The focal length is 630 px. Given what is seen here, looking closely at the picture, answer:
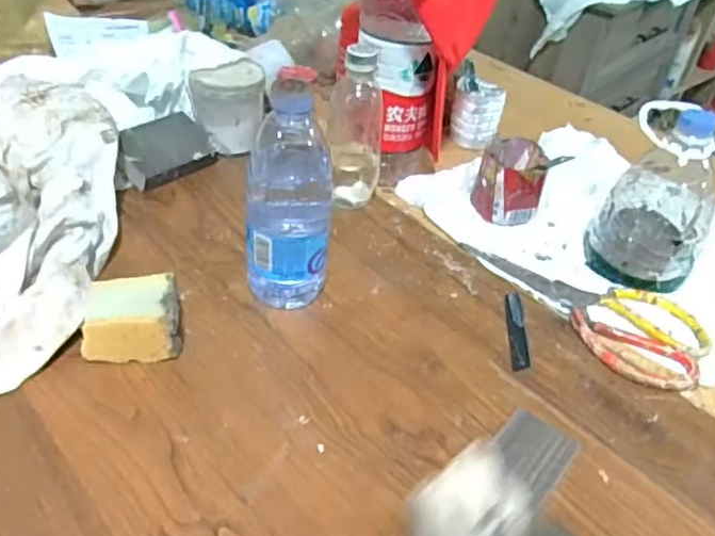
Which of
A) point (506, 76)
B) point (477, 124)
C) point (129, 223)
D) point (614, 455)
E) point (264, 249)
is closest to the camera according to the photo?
point (614, 455)

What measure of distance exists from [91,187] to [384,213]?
0.981 ft

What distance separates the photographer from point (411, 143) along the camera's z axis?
2.394ft

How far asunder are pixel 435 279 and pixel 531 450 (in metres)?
0.212

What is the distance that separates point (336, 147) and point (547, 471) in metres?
0.415

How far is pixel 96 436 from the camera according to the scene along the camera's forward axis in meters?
0.443

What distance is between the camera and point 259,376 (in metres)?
0.499

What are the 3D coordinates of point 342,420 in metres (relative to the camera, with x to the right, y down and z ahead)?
(-0.011, 0.115, 0.475)

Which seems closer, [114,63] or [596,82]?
[114,63]

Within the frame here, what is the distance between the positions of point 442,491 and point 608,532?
0.147 meters

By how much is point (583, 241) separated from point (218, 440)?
1.426ft

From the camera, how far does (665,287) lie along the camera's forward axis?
2.036 feet

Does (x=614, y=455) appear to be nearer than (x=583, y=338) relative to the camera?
Yes

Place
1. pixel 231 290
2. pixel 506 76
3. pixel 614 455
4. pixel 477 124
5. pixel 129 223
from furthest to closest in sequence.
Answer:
1. pixel 506 76
2. pixel 477 124
3. pixel 129 223
4. pixel 231 290
5. pixel 614 455

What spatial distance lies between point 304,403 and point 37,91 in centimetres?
45.6

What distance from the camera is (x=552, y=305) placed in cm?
59.9

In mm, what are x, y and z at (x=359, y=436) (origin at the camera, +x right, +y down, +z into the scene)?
(2, 125, 465)

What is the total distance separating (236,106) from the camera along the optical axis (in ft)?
2.427

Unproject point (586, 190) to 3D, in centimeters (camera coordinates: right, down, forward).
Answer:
(27.7, -9.4, 76.2)

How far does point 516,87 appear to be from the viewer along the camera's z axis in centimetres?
101.9

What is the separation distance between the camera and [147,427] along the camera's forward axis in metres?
0.453

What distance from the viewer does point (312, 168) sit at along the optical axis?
1.621 ft
